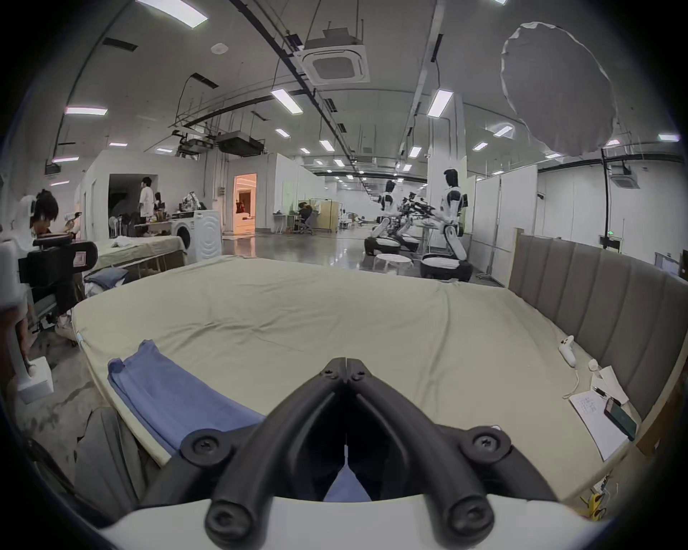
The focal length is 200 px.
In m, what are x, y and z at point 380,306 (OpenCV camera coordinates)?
(0.128, 0.111, 0.709)

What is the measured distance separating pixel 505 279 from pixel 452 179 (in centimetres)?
165.9

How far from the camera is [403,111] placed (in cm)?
552.7

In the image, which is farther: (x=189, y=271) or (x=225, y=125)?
(x=225, y=125)

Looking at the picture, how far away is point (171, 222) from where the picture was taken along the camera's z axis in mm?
2226

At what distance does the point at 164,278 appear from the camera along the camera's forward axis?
2.507 feet

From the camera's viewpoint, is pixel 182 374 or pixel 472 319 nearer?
pixel 182 374

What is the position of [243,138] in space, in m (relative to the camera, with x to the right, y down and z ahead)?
(-3.343, -4.531, 5.250)

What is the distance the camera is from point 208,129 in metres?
4.847

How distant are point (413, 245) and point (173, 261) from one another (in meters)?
4.884

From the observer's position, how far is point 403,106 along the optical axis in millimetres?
5346

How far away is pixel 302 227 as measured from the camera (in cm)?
763.1

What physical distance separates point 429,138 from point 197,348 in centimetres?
718.2

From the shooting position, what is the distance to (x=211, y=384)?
291 millimetres

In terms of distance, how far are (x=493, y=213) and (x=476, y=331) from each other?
3.400 metres

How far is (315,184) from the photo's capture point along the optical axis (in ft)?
26.392

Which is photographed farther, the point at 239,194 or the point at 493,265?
the point at 239,194

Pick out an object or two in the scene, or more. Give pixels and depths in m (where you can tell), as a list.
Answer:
- white remote (567, 351)
- dark phone (619, 418)
- pale green sheet (334, 315): 0.615 m
